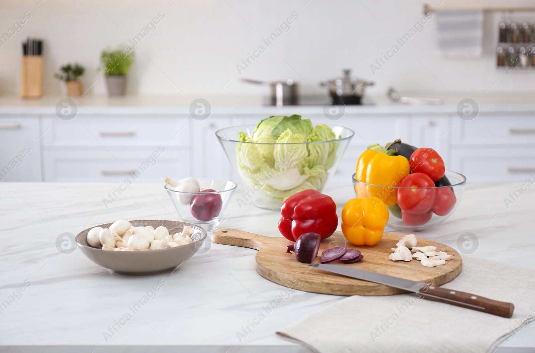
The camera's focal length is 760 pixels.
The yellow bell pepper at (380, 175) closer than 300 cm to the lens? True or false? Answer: True.
